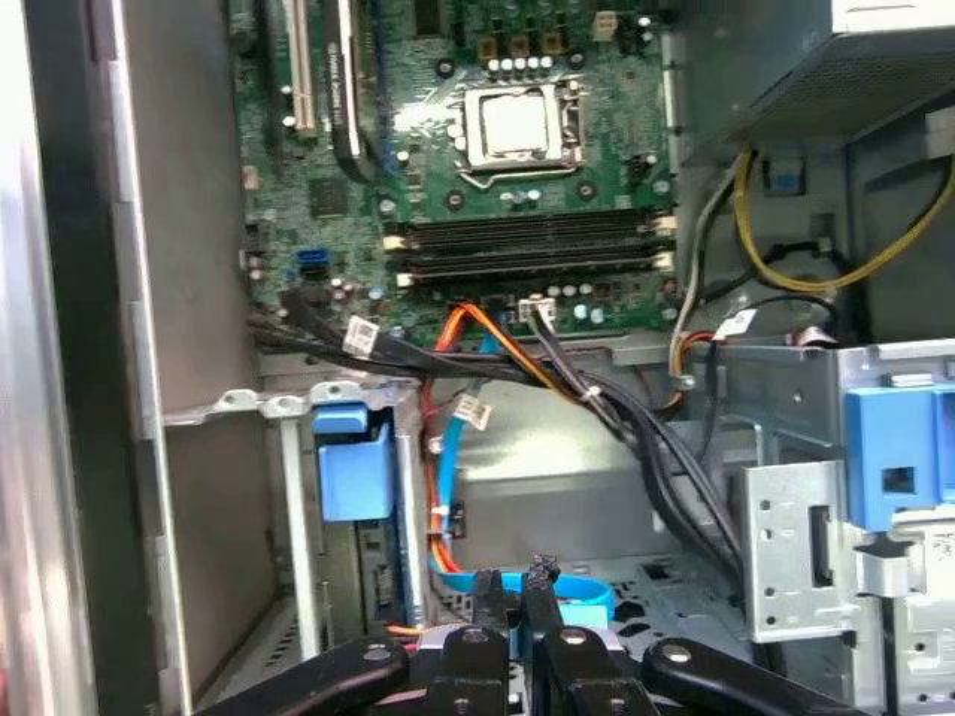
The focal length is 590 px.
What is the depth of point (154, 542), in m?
0.191
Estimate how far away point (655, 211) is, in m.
0.332
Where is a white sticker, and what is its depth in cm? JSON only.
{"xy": [363, 331], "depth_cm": 26.7}
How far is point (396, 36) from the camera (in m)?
0.335
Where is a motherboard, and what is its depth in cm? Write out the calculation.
Pixel: (445, 152)
Opposite edges: (244, 174), (667, 162)
Span in pixels = sqrt((667 - 244)**2 + (174 - 162)**2) = 423 px
Physical span ~ 24.2 cm
Depth = focal length * physical span / span in pixels = 590 * 24.2 / 423 = 33.8 cm
